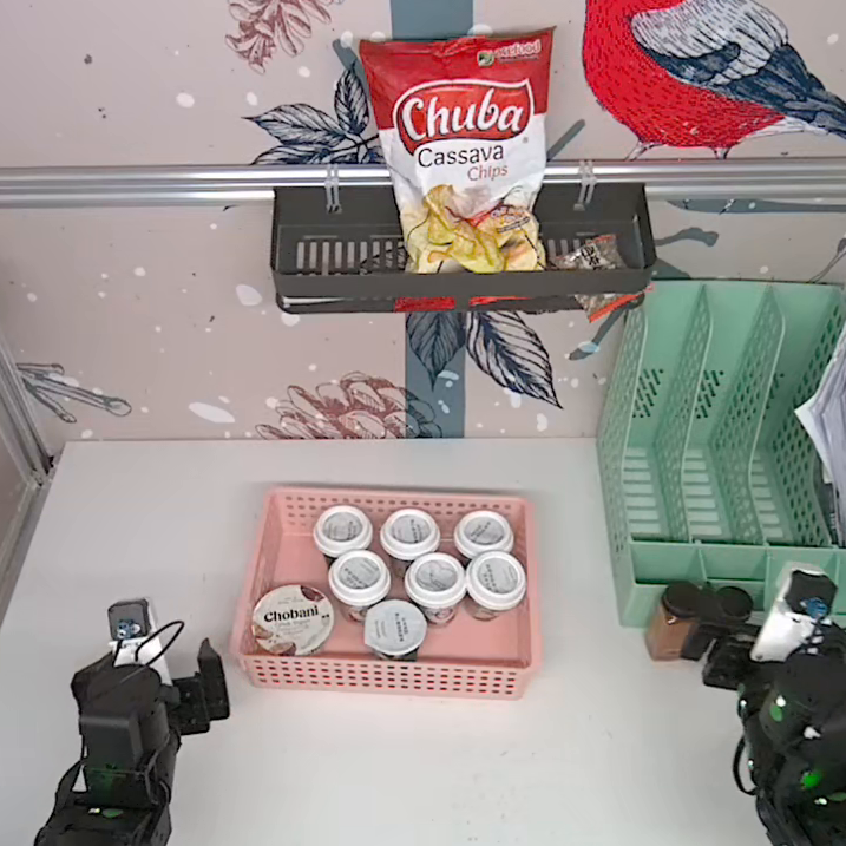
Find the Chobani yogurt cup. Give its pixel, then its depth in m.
(293, 620), 0.993 m
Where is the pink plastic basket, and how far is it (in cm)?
(356, 590), 99.7 cm
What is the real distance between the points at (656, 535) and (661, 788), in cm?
35.4
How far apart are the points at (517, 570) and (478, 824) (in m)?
0.287
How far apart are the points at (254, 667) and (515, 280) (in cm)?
50.4
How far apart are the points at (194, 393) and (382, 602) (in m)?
0.444
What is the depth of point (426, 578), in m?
1.013
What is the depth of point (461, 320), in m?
1.142
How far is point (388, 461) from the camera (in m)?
1.258
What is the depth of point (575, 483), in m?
1.201
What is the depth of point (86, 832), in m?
0.633
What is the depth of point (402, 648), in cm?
95.3
